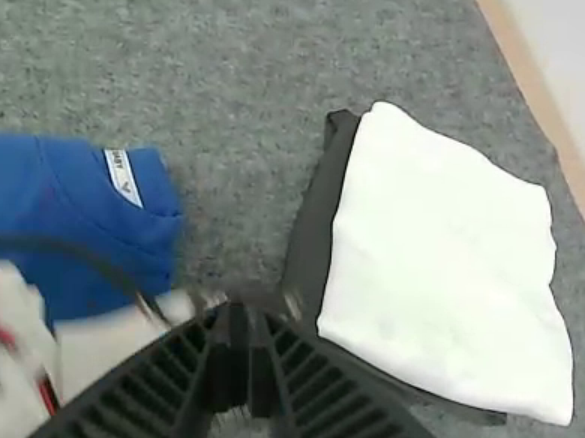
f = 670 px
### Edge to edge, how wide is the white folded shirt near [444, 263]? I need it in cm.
13.8

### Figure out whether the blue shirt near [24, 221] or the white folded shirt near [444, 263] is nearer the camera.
blue shirt

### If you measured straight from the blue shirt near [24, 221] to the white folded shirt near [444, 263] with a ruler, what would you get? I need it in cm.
22.7

